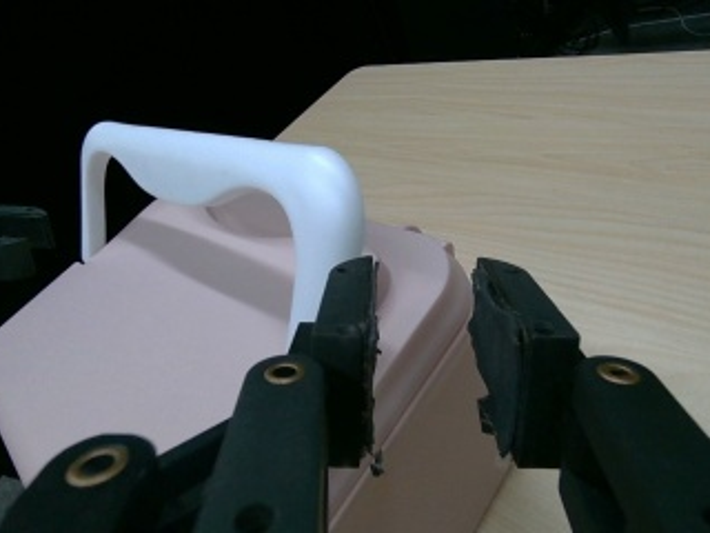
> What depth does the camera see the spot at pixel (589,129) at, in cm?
41.2
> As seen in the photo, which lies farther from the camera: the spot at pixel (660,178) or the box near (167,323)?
spot at pixel (660,178)
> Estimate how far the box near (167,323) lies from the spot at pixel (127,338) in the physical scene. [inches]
0.8
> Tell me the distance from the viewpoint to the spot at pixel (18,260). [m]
0.266
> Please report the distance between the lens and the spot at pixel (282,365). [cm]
7.2
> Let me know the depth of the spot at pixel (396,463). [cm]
15.6
